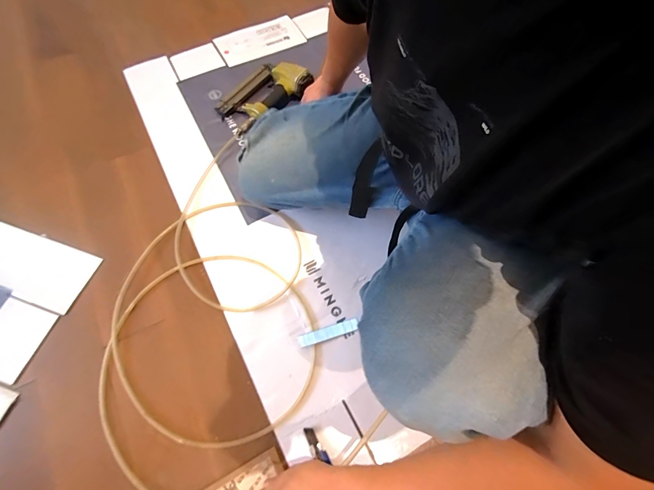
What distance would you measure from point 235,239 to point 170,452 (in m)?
0.422

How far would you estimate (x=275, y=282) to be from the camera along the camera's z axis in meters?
0.688

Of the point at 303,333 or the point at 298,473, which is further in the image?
the point at 303,333

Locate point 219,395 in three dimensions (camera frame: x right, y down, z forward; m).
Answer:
(-0.204, 0.286, 0.608)

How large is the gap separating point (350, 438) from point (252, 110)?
31.54 inches

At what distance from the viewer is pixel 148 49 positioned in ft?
3.695

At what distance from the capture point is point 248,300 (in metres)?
0.674

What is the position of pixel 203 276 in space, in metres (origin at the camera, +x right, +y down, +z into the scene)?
(-0.272, 0.070, 0.708)

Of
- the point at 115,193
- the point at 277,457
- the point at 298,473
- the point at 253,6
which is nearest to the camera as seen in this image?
the point at 298,473

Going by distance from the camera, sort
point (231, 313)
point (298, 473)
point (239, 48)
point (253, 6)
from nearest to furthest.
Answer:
point (298, 473)
point (231, 313)
point (239, 48)
point (253, 6)

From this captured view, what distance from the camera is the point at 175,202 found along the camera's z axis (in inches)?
31.85

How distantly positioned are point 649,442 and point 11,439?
0.899m

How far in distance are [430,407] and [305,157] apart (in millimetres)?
455

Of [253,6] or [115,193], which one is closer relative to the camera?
[115,193]

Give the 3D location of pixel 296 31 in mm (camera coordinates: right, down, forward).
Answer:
(-101, -707, 1062)

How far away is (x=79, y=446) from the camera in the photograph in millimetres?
595

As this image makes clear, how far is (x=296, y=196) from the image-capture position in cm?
62.5

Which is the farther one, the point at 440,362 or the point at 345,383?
the point at 345,383

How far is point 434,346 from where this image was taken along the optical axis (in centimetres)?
21.0

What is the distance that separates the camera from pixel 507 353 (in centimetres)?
21.5

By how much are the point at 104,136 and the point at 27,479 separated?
878 millimetres

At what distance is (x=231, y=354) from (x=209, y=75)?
0.821 m

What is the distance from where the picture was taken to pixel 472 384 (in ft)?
0.691
